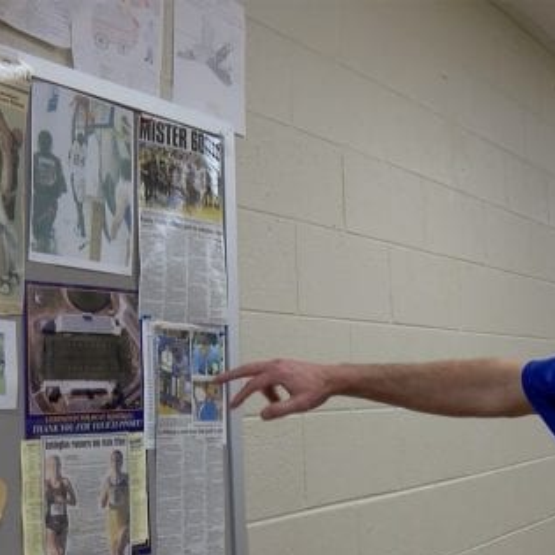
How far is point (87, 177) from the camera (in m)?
1.272
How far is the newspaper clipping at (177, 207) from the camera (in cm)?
142.7
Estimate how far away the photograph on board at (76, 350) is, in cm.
125.2
